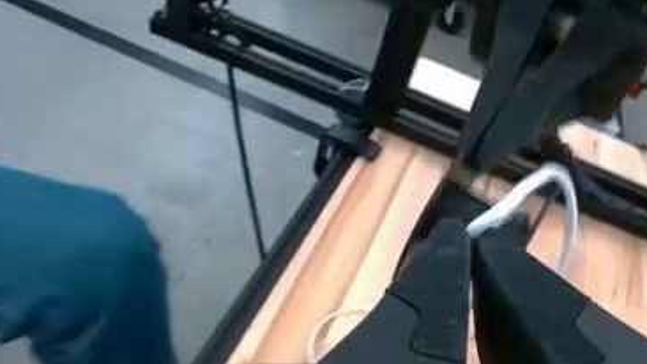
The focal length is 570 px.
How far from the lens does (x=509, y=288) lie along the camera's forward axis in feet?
0.25

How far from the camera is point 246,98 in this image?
1.84 metres

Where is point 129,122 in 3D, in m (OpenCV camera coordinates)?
(-0.525, -0.167, 1.681)

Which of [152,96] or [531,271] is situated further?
[152,96]

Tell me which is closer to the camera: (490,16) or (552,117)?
(552,117)

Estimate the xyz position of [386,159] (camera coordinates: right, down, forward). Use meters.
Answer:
(0.067, -0.023, 0.593)

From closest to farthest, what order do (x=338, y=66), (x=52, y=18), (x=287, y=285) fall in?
(x=287, y=285), (x=338, y=66), (x=52, y=18)

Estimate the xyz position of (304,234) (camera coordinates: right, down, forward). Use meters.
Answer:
(-0.014, 0.044, 0.504)

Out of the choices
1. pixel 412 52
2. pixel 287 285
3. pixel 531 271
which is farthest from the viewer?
pixel 412 52

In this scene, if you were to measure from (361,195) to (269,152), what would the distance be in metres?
1.17

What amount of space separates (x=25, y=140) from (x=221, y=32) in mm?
1079

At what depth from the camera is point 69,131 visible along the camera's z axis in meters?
1.61

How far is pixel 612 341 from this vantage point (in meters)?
0.06

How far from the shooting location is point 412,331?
6.5cm

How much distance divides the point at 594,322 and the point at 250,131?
5.577 feet

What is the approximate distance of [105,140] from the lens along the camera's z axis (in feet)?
5.30

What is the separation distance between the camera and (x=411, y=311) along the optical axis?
70 millimetres

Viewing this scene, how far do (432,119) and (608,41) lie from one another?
452 mm

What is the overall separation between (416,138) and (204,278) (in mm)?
870

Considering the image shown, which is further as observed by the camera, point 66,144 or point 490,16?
point 66,144

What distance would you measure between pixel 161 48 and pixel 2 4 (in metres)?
0.50

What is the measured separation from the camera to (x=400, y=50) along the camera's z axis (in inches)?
21.99

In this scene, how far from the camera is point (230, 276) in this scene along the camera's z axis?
4.524 feet
